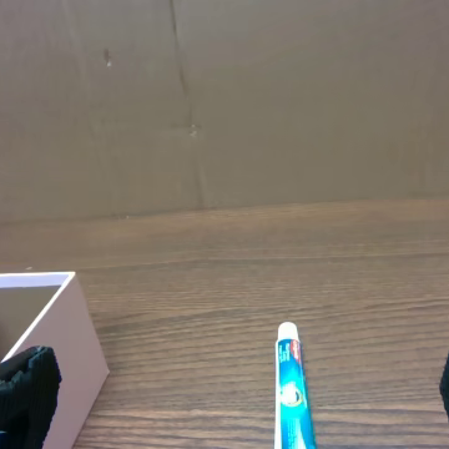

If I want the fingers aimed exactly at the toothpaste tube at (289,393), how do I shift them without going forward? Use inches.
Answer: right 1.2, down 6.4
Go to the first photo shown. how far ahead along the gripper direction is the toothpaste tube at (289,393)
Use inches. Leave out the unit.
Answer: 5.6
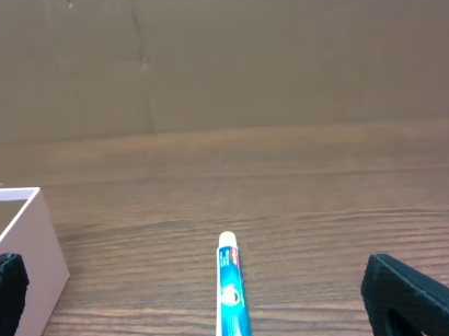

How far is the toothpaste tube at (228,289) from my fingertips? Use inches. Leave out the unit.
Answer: 8.7
